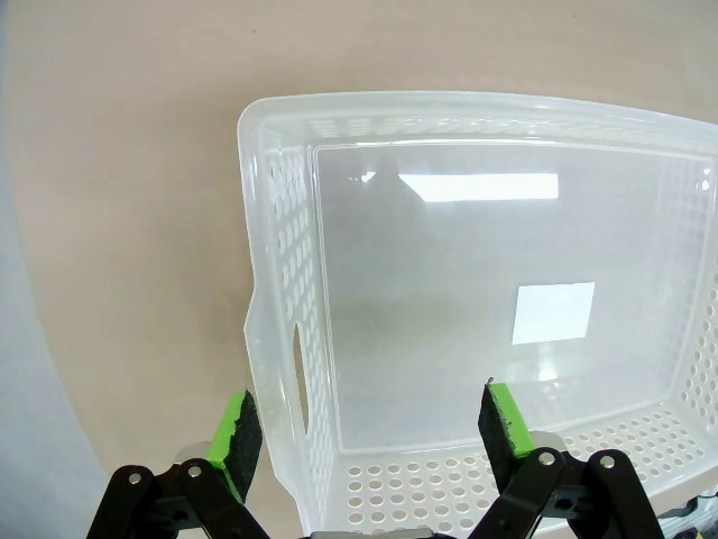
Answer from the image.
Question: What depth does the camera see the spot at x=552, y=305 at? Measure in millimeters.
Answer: 210 mm

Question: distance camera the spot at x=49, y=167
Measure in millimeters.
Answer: 177 mm

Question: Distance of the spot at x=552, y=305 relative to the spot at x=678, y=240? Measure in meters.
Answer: 0.101 m

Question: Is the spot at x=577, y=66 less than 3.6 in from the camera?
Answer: No

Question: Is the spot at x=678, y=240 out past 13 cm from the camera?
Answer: Yes

